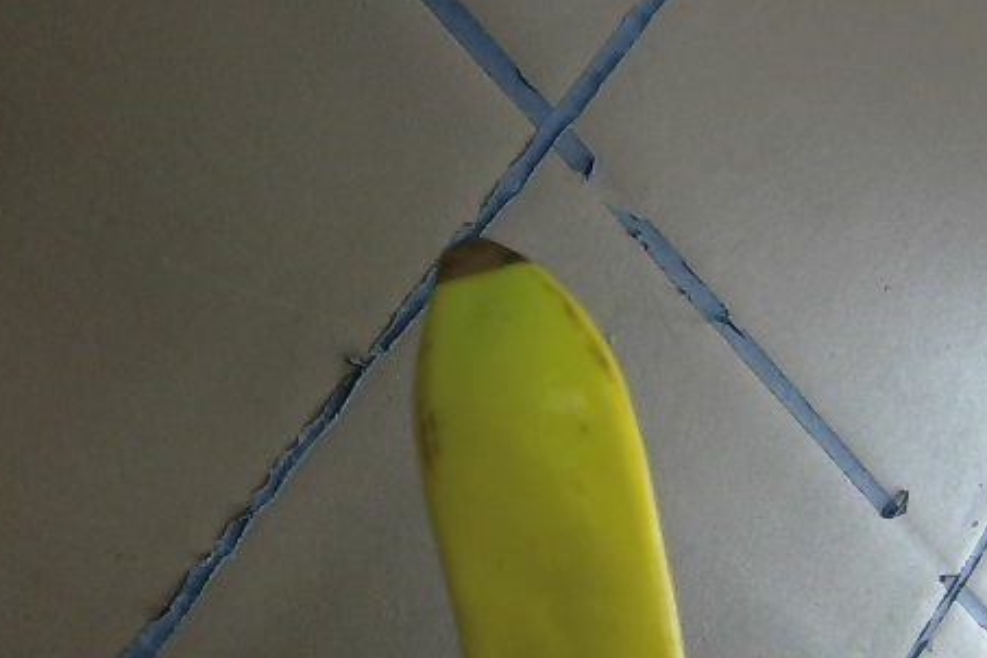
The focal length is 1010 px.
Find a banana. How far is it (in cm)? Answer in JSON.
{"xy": [532, 458], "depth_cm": 14.1}
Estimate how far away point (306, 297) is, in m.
0.335
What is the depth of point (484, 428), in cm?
14.3
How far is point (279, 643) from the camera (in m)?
0.357
